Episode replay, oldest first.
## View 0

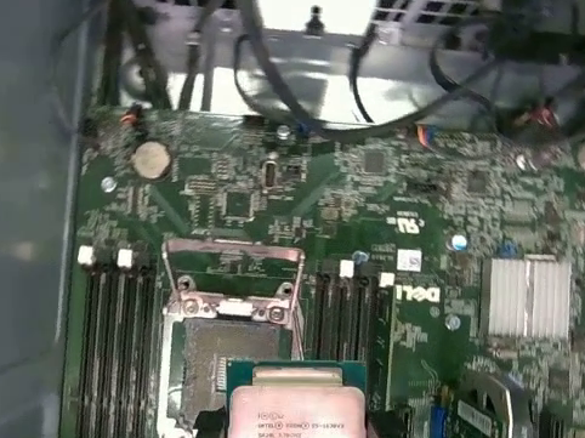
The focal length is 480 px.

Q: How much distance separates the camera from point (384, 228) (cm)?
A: Maybe 27.0 centimetres.
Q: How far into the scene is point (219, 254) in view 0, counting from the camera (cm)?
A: It's 26.4 centimetres away.
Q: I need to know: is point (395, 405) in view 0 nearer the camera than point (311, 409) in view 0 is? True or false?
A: False
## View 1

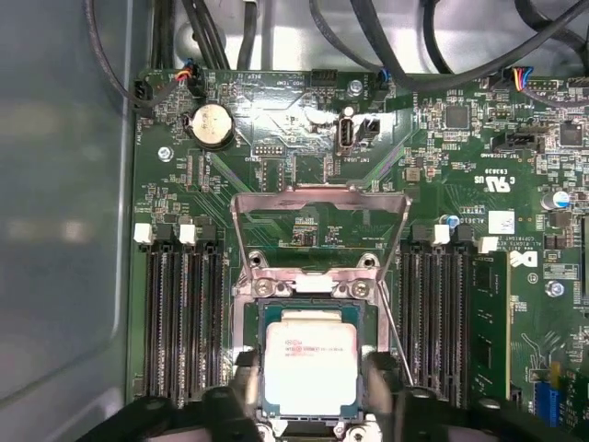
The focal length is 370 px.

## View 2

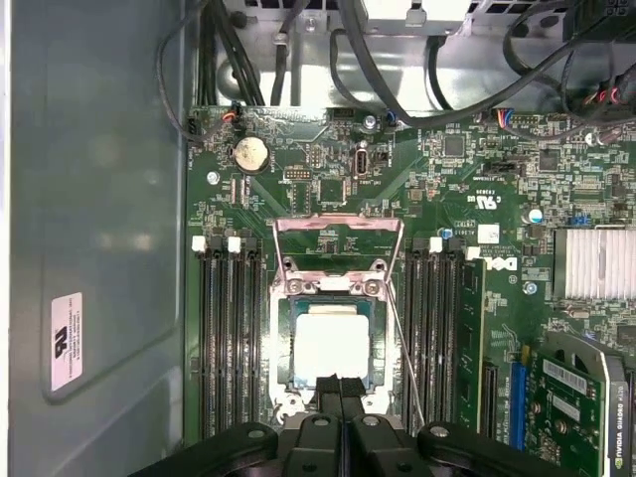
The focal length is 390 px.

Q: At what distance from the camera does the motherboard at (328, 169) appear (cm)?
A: I'd estimate 24.3 centimetres.
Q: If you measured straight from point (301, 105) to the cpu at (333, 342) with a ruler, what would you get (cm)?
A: I get 14.6 centimetres.
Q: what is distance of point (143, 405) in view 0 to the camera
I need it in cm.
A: Approximately 25.3 centimetres.
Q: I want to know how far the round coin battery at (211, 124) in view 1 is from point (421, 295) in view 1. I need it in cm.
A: Looks like 13.3 centimetres.
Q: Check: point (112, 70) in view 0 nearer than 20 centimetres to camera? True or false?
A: False
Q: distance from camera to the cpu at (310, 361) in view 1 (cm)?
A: Roughly 17.1 centimetres.
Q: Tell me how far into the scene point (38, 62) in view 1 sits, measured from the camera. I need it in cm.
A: The depth is 11.6 centimetres.
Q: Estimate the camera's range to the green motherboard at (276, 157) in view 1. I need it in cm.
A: Maybe 18.3 centimetres.
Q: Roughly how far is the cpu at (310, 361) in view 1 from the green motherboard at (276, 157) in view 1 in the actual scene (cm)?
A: Close to 10.1 centimetres.
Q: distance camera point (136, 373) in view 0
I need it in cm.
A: The depth is 25.4 centimetres.
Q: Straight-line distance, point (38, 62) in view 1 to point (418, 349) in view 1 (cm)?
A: Roughly 19.3 centimetres in a straight line.
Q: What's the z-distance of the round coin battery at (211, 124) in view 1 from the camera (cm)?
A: I'd say 17.8 centimetres.
